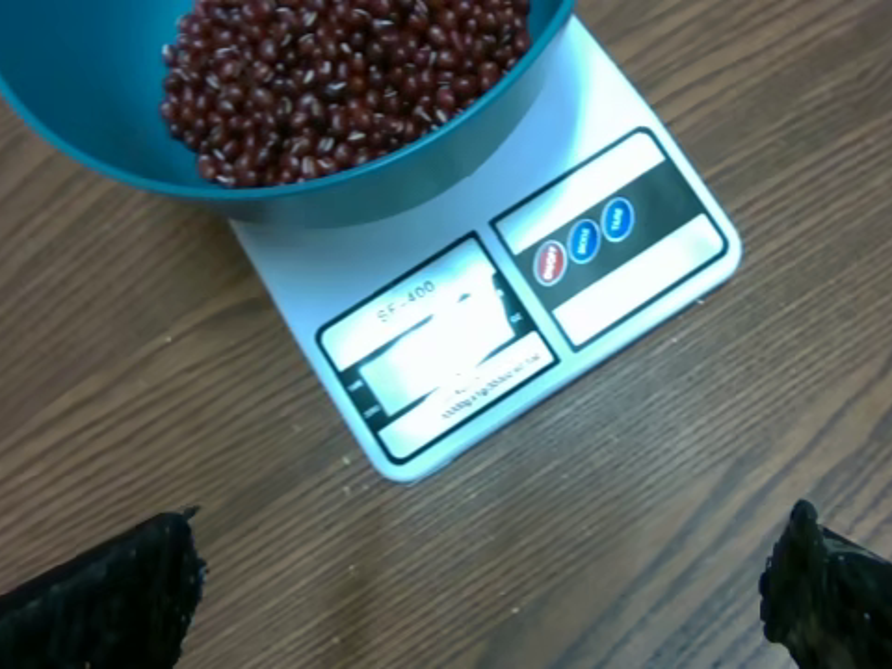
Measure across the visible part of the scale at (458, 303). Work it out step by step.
True size ≈ 15.2 cm
Opposite edges: (309, 363), (670, 137)
Size in the image = √((670 - 309)² + (363 - 137)²) = 426 px
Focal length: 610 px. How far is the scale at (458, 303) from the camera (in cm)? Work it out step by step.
Distance = focal length × true size / size in the image = 610 × 15.2 / 426 = 21.8 cm
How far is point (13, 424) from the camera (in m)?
0.234
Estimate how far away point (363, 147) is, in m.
0.188
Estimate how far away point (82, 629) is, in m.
0.071
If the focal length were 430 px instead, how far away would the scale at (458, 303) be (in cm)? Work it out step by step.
Distance = focal length × true size / size in the image = 430 × 15.2 / 426 = 15.3 cm
